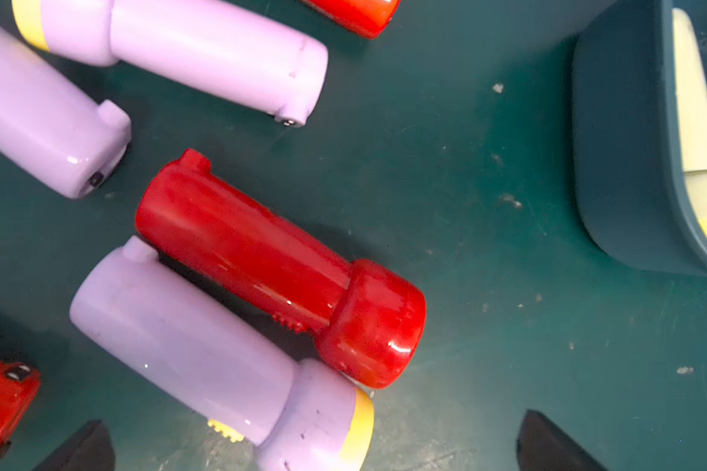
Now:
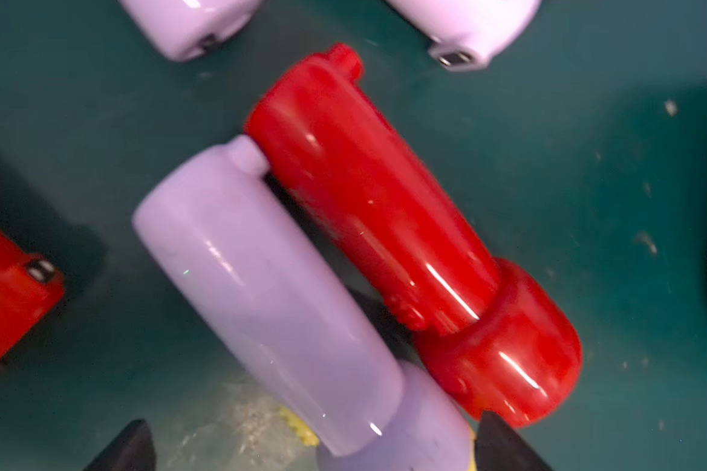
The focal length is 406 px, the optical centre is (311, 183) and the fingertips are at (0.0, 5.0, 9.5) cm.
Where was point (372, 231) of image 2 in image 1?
[240, 274]
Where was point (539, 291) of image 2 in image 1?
[390, 275]
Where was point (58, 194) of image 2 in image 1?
[24, 314]
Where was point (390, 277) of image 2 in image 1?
[267, 301]
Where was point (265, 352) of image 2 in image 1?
[179, 384]
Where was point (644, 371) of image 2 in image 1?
[540, 306]
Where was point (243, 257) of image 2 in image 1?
[145, 322]
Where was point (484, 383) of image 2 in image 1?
[356, 356]
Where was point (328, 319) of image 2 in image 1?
[220, 346]
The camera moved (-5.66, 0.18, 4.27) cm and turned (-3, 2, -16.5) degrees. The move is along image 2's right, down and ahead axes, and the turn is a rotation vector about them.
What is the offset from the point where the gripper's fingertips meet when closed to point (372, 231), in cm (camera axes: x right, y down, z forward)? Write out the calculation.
Same point in image 1: (240, 274)
Lens distortion: small
Without the rotation = (240, 274) rotated by (3, -2, 16.5) degrees = (206, 227)
Disparity in x = 206 - 372 = -166 px
Pixels from centre = 206 - 311 = -105 px
Depth = (focal length * move right - pixels from centre * move ahead) / disparity = (406 * (-5.66) - (-105) * 4.27) / (-166) = (-2297.96 - (-448.35)) / (-166) = -1849.61 / (-166) = 11.1 cm
Right of the camera = (x - centre x) * depth / focal length = (372 - 311) * 11.1 / 406 = 1.7 cm
Down from the camera = (y - centre y) * depth / focal length = (231 - 183) * 11.1 / 406 = 1.3 cm
Offset = (right, down, depth) - fingertips = (1.7, 1.3, 11.1) - (0.0, 5.0, 9.5) = (1.7, -3.7, 1.6) cm
Between the fingers? no
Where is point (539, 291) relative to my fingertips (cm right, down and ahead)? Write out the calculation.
Same point in image 1: (390, 275)
Lens distortion: small
Without the rotation = (390, 275) rotated by (3, -2, 16.5) degrees = (349, 269)
Disparity in x = 349 - 539 = -190 px
Pixels from centre = 349 - 311 = 38 px
Depth = (focal length * move right - pixels from centre * move ahead) / disparity = (406 * (-5.66) - 38 * 4.27) / (-190) = (-2297.96 - 162.26) / (-190) = -2460.22 / (-190) = 12.9 cm
Right of the camera ~ 7.2 cm
Down from the camera ~ 3.2 cm
Offset = (right, down, depth) - fingertips = (7.2, 3.2, 12.9) - (0.0, 5.0, 9.5) = (7.2, -1.8, 3.4) cm
Between the fingers? no
